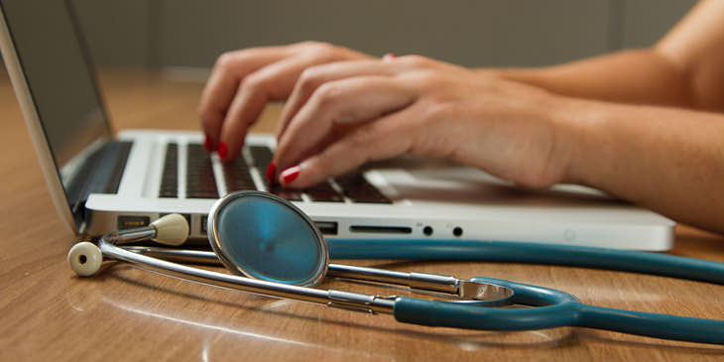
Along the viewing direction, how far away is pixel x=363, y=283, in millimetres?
roughly 367 millimetres

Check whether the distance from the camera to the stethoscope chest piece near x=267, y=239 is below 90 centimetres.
yes

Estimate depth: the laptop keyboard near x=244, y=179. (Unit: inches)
roughly 19.5 inches

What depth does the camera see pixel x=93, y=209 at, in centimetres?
roughly 39.4 centimetres

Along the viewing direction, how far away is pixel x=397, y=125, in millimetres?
roughly 480 millimetres

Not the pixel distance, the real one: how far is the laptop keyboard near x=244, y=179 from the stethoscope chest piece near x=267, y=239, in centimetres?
roughly 14.2 centimetres

